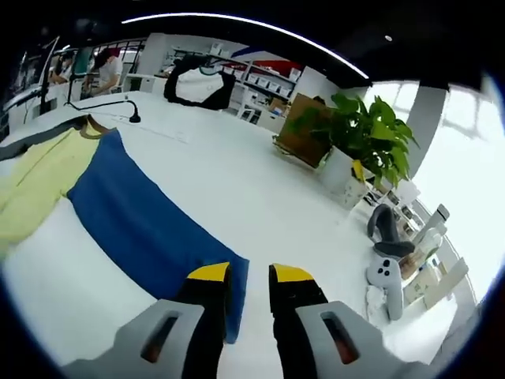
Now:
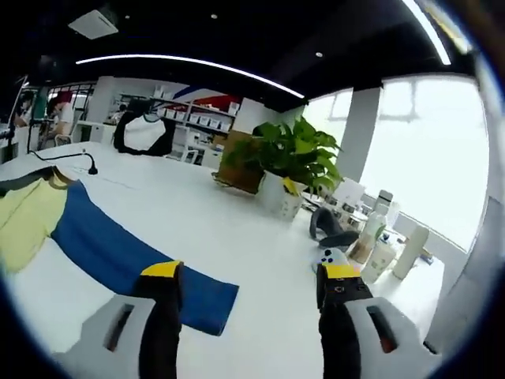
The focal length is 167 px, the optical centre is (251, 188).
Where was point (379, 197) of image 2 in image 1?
[437, 211]
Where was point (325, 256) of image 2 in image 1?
[383, 266]
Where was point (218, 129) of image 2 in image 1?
[277, 92]
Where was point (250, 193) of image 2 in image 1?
[311, 167]
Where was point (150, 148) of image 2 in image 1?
[204, 101]
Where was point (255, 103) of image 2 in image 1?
[317, 74]
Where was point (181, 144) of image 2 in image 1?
[237, 101]
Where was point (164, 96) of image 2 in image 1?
[221, 54]
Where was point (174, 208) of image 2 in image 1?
[227, 171]
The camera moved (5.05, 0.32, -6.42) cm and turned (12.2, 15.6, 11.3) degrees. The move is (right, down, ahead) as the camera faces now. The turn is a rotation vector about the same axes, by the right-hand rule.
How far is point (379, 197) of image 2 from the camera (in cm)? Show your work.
Same point in image 1: (437, 211)
Lens distortion: too large to triangulate
Estimated depth: about 47.8 cm
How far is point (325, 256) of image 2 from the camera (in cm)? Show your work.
Same point in image 1: (383, 266)
Lens distortion: too large to triangulate
Estimated depth: about 30.1 cm
